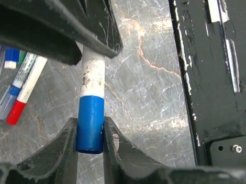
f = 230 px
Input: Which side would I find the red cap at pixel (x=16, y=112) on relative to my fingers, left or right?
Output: left
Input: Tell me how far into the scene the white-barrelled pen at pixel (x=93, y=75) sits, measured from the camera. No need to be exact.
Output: ~0.13 metres
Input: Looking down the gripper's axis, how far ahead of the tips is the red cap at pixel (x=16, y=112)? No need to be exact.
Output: ~0.07 metres
